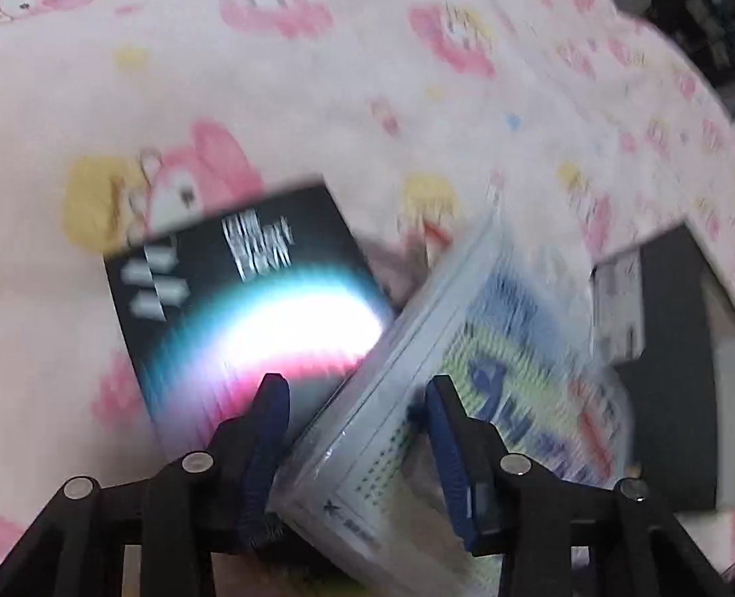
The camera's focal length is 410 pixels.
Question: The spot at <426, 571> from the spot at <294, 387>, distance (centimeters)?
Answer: About 7.3 cm apart.

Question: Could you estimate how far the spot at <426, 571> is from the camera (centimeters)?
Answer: About 10.2 cm.

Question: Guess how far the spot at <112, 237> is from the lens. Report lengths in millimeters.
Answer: It's roughly 142 mm from the lens.

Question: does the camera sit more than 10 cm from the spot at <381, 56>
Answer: Yep

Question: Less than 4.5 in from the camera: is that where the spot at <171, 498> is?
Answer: Yep

